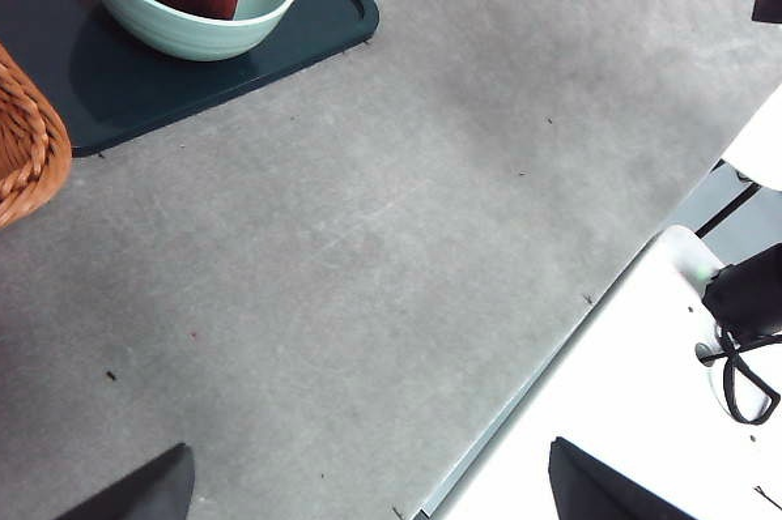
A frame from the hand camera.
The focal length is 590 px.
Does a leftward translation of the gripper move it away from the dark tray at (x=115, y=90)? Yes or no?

no

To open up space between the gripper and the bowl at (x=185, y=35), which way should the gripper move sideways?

right

